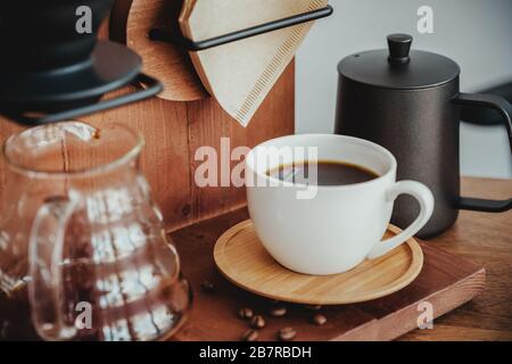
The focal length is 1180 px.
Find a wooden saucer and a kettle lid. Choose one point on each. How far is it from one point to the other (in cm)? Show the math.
Wooden saucer: at (312, 288), depth ~ 75.5 cm
Kettle lid: at (399, 66), depth ~ 85.7 cm
Offset in the image plane ~ 16.7 cm
Depth offset = 85.7 - 75.5 = 10.2 cm
Straight-line distance = sqrt(offset in the image plane**2 + depth offset**2) = sqrt(16.7**2 + 10.2**2) = 19.6 cm
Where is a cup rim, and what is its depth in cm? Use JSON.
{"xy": [330, 137], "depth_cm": 81.0}
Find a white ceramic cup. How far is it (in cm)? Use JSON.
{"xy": [330, 207], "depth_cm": 73.6}
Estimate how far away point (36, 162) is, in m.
0.730
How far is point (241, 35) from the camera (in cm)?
78.2
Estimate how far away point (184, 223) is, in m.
0.870
